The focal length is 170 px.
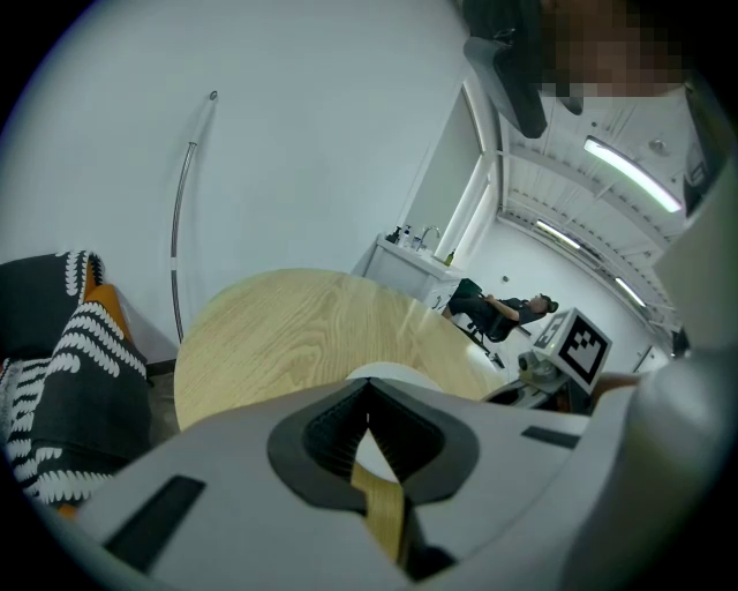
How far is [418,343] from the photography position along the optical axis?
32.8cm

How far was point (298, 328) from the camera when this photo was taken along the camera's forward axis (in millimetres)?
254

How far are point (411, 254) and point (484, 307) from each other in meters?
1.23

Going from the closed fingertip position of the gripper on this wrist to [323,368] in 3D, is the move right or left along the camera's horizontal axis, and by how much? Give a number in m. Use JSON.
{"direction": "left", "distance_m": 0.062}

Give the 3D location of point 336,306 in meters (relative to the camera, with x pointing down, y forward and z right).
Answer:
(0.026, 0.350, -0.062)

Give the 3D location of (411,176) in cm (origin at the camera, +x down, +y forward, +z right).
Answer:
(-75.0, 97.0, 28.4)

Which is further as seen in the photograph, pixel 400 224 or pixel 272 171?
pixel 400 224

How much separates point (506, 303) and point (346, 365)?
2105 mm

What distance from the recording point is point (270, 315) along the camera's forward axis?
0.25 metres

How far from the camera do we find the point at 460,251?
3.15m

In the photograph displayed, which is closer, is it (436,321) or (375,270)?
(436,321)

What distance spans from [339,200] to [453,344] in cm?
74.8

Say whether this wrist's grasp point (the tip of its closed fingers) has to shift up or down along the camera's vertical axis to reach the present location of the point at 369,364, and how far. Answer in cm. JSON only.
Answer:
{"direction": "down", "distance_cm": 4.2}

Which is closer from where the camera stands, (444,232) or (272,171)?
(272,171)

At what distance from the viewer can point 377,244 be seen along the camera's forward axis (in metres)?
1.09

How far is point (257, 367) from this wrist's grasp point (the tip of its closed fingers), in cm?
14.9

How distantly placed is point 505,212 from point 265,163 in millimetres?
5253

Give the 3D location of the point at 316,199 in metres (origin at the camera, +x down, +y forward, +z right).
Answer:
(-0.403, 0.674, -0.212)

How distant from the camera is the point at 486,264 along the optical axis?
4.04m

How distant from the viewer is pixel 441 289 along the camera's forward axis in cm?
108.1

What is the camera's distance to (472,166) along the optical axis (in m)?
1.80

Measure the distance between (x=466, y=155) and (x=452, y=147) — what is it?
0.47 m

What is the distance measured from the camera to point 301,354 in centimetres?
21.3

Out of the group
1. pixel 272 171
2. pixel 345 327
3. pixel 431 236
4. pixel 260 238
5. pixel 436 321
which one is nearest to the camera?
pixel 345 327

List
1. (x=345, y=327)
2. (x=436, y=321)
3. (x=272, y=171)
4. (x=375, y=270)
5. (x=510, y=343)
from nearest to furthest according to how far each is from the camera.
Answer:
(x=345, y=327) < (x=436, y=321) < (x=272, y=171) < (x=375, y=270) < (x=510, y=343)

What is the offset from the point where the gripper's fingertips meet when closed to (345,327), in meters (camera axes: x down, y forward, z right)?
(0.005, 0.189, -0.045)

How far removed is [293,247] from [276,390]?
2.257ft
